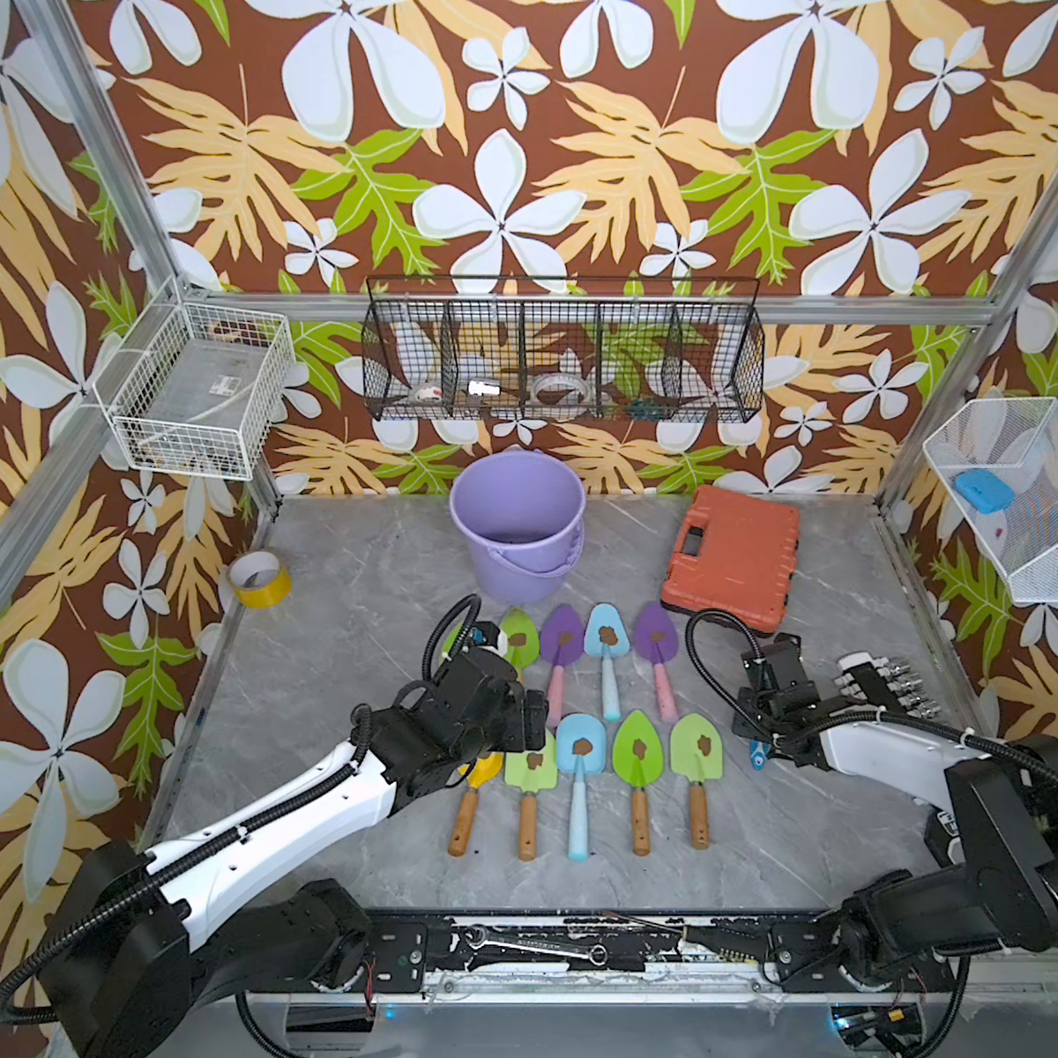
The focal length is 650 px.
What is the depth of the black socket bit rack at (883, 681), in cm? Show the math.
Physical span ≈ 13.4 cm
Edges: (838, 668), (928, 694)
Span in the image = √((928 - 838)² + (694 - 668)²) = 94 px
Depth = focal length × physical span / span in the image = 650 × 13.4 / 94 = 92.7 cm
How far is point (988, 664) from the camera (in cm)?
99.3
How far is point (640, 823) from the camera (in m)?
0.83
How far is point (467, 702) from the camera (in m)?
0.60
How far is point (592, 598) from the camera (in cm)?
108.8
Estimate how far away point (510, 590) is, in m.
1.08
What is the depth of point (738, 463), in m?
1.20
